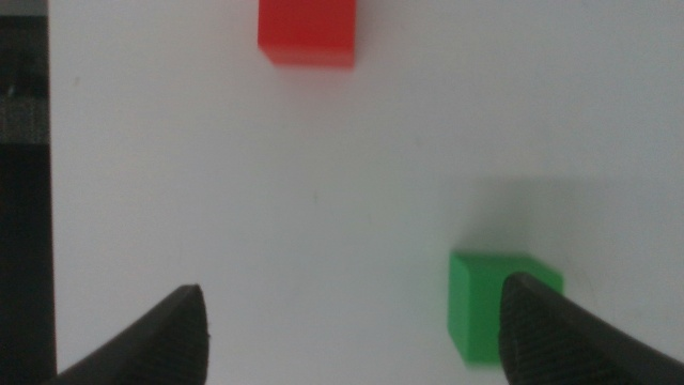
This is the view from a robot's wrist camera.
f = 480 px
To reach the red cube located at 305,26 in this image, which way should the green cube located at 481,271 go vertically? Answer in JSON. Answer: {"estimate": "up"}
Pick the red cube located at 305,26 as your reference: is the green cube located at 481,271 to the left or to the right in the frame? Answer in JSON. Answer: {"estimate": "right"}
